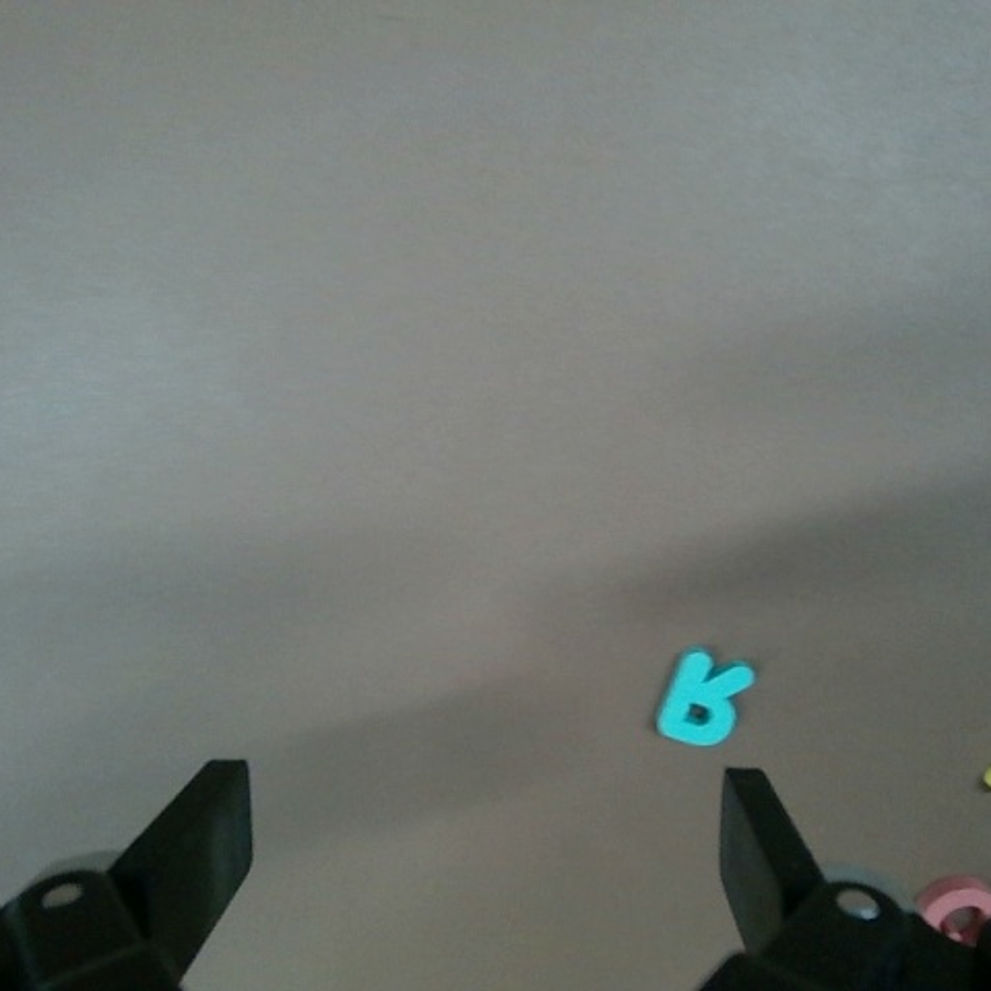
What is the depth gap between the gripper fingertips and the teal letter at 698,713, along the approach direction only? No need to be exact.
13 cm
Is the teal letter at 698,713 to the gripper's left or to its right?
right
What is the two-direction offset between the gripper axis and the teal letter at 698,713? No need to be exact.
right 7 cm and down 3 cm
